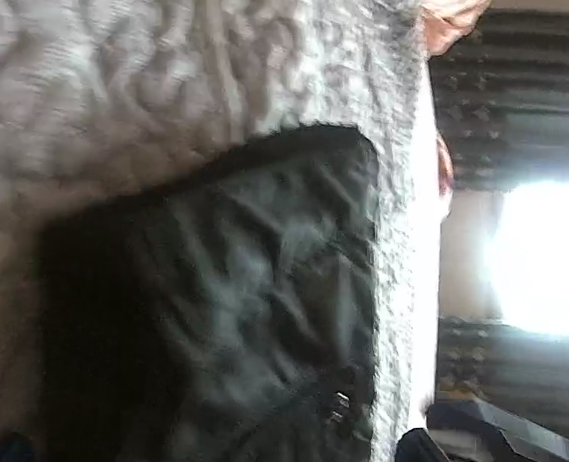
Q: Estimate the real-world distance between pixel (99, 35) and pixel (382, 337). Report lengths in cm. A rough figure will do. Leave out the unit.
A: 41
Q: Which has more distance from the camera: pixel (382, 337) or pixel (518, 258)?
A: pixel (518, 258)
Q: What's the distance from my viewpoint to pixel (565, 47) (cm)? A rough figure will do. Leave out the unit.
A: 252
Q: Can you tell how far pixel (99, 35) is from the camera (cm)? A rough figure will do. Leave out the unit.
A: 12
